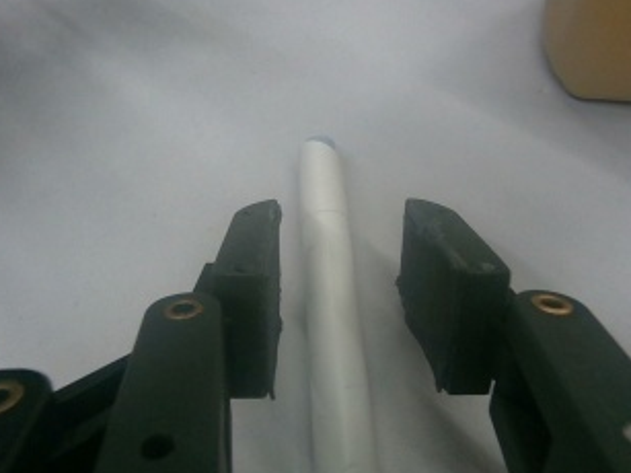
Who's farther from the camera here, the spot at (249, 317) or the spot at (77, 317)?
a. the spot at (249, 317) b. the spot at (77, 317)
=> b
what is distance between the spot at (309, 77) and the spot at (77, 317)
a. 28 mm b. 15 mm c. 55 mm d. 108 mm
=> d
Does the gap between the lens and the spot at (237, 319) exceed 200 mm?
a. Yes b. No
=> b
The spot at (25, 200) or the spot at (136, 301): which one is farther away from the camera?
a. the spot at (25, 200) b. the spot at (136, 301)
=> a
what depth is the spot at (375, 362) at
a. 22 mm b. 47 mm c. 103 mm d. 10 mm
=> c
